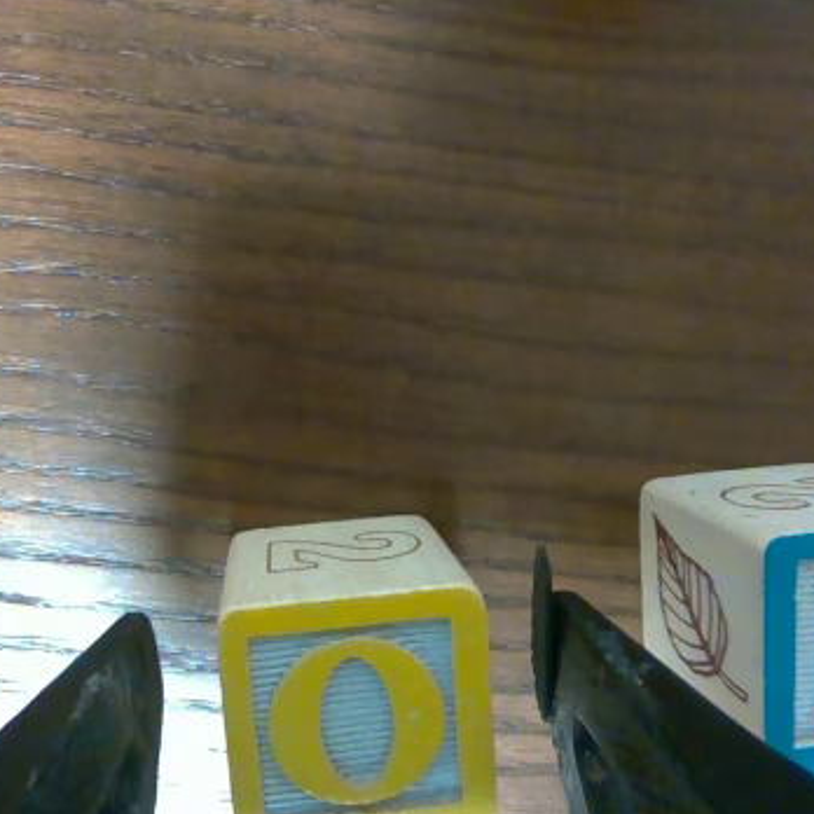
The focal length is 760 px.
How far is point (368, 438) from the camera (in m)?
0.111
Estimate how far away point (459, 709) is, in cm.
8.3
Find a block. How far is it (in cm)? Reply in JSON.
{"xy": [352, 604], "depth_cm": 8.2}
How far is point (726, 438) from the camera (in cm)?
11.6
